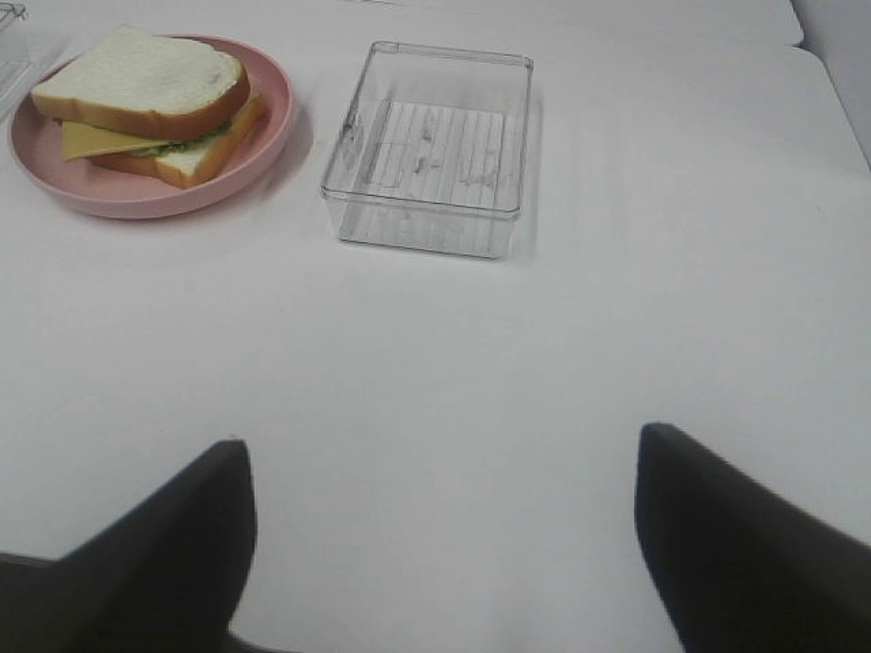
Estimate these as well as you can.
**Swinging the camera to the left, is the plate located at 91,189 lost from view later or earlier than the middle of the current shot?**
later

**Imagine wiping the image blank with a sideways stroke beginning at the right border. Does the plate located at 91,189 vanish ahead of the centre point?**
no

